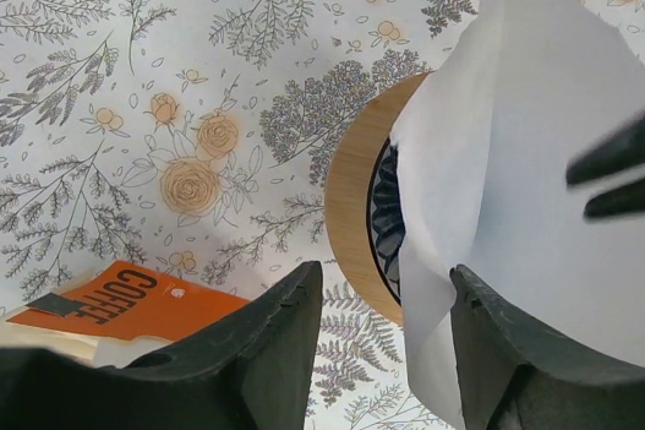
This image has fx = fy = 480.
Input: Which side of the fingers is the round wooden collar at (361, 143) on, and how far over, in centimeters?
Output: 1.1 cm left
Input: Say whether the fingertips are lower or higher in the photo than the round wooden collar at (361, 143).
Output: lower
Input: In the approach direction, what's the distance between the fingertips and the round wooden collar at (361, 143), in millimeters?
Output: 72 mm
